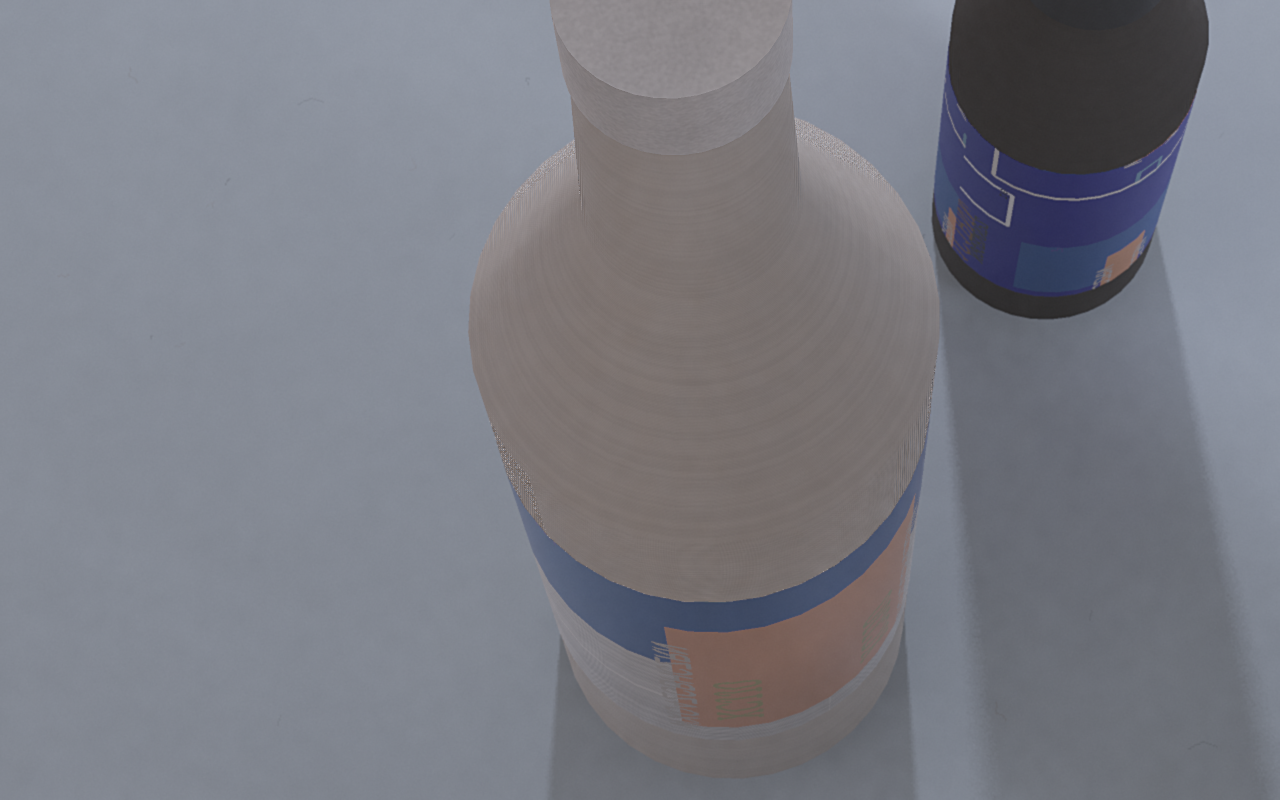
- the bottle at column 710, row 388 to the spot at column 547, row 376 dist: 29 mm
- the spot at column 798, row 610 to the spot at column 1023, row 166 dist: 126 mm
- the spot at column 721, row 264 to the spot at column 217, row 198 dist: 300 mm
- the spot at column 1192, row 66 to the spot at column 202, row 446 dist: 241 mm
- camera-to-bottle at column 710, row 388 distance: 420 mm
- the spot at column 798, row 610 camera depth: 496 mm
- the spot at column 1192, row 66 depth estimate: 560 mm
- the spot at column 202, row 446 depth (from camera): 654 mm
